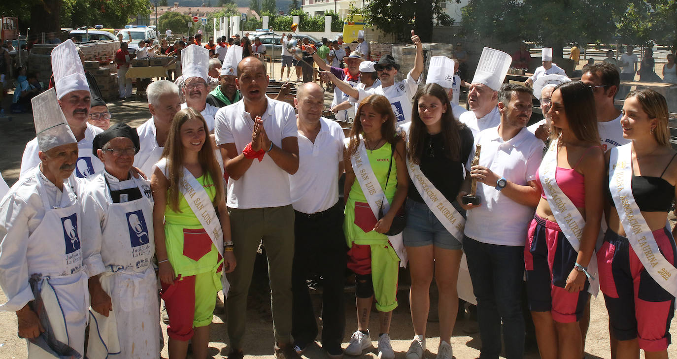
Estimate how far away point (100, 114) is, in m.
4.289
